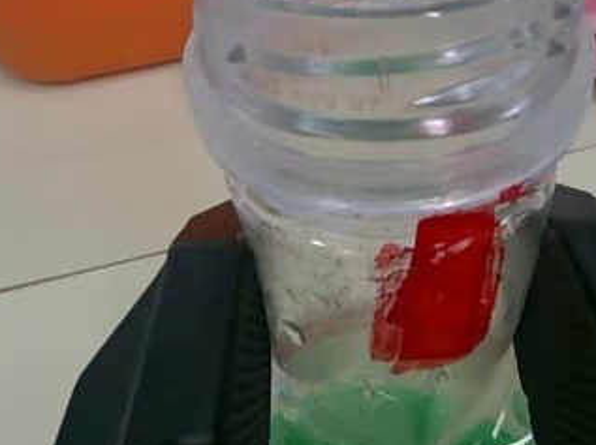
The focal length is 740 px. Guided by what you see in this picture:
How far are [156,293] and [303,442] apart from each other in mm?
35

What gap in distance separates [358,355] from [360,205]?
21 millimetres

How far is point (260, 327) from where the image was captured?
0.258 ft

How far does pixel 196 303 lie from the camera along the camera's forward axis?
0.069 metres

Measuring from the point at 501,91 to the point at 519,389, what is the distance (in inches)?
1.92

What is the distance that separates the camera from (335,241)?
69mm

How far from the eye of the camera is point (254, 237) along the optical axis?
76 millimetres

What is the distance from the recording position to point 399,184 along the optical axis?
2.49 inches

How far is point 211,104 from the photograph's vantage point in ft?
0.220

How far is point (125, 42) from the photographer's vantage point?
0.357 meters

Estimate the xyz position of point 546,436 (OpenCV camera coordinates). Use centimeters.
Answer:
(2.6, 2.2, 8.0)

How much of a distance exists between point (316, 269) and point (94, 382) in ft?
0.073

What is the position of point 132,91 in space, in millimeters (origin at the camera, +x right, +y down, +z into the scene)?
(-83, -66, 368)

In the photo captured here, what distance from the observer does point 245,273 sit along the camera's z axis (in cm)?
7.4

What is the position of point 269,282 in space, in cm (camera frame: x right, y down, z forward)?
(-0.3, 0.6, 7.8)

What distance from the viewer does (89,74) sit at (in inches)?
14.50
